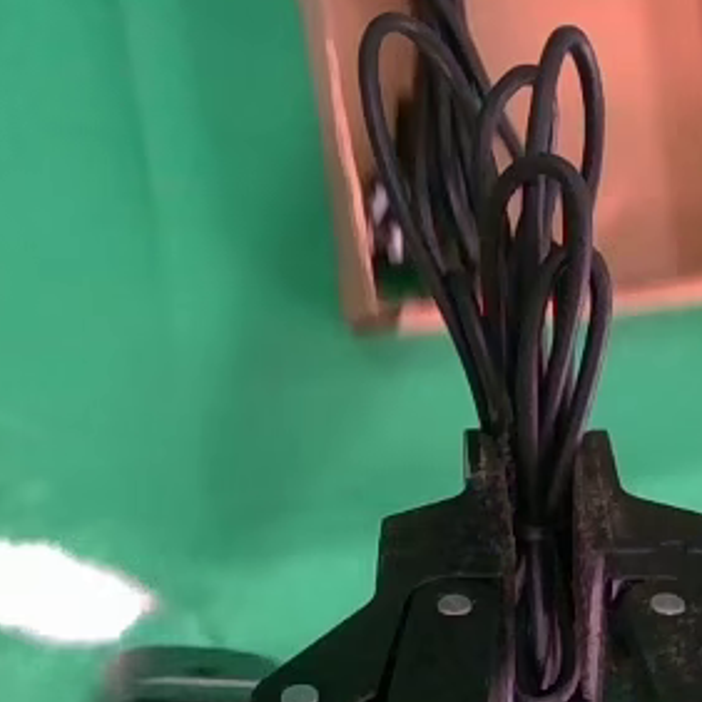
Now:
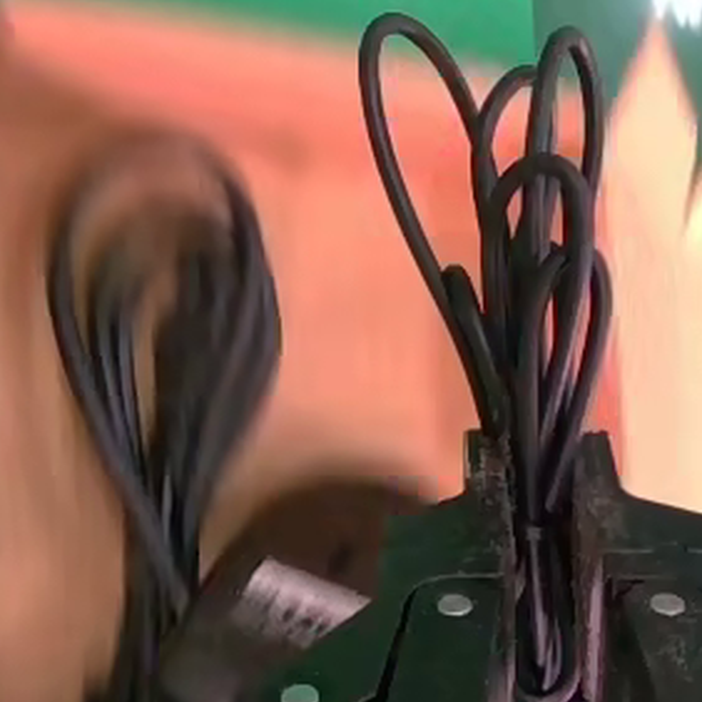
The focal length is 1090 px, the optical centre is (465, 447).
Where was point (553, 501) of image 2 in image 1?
on the gripper
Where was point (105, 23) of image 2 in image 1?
out of view
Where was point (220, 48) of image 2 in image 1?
out of view
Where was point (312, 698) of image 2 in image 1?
on the gripper
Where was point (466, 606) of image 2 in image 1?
on the gripper
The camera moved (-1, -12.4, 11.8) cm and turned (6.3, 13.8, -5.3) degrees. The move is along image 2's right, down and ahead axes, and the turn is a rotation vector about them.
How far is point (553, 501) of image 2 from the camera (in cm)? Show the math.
Match in image 1: it moves with the camera, so can't triangulate
Depth by eye ~ 15.0 cm
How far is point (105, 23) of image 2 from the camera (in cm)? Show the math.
Match in image 1: out of view, so can't triangulate
Depth by eye ~ 25.7 cm
